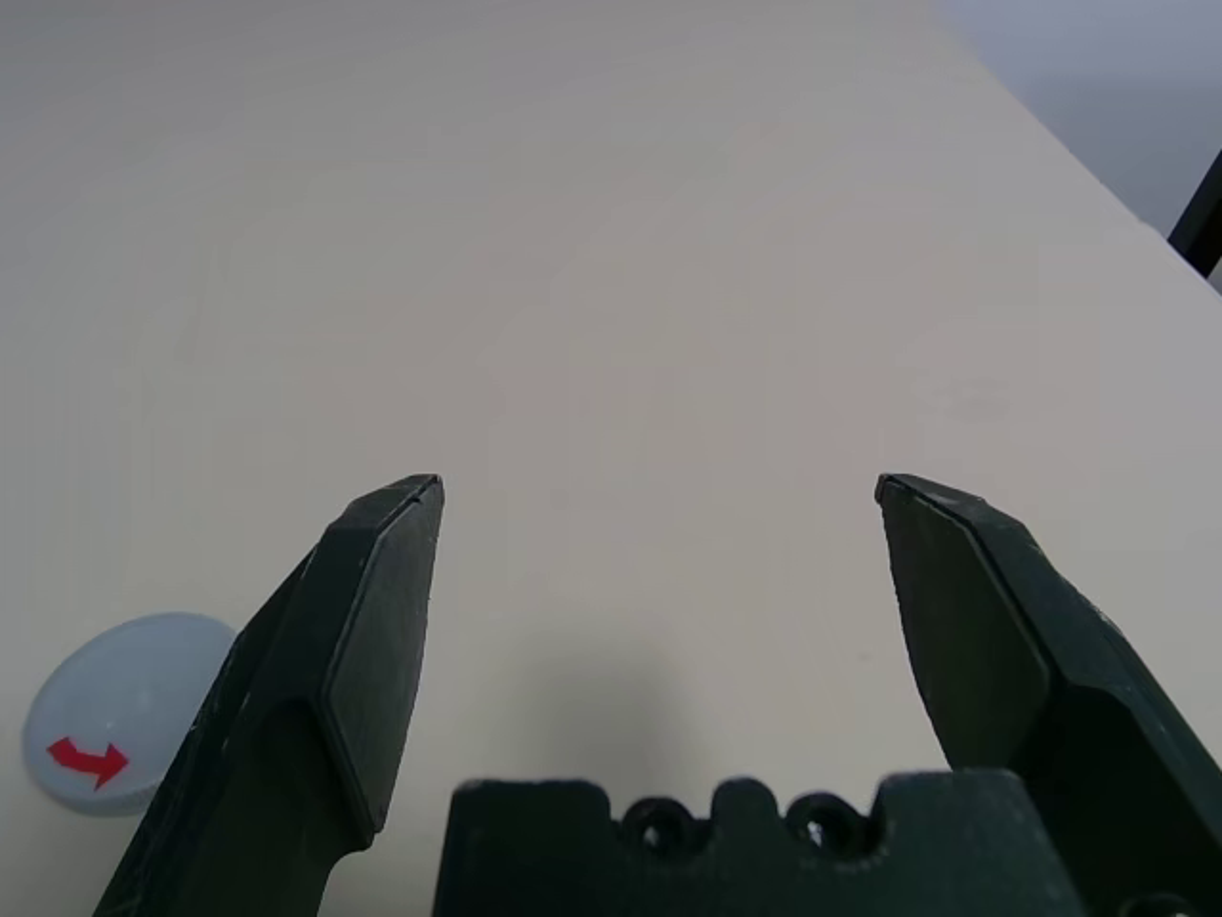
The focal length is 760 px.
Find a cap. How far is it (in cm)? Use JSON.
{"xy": [121, 709], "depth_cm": 17.9}
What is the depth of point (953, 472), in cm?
25.2
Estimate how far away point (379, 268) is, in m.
0.344
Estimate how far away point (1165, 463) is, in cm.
25.7
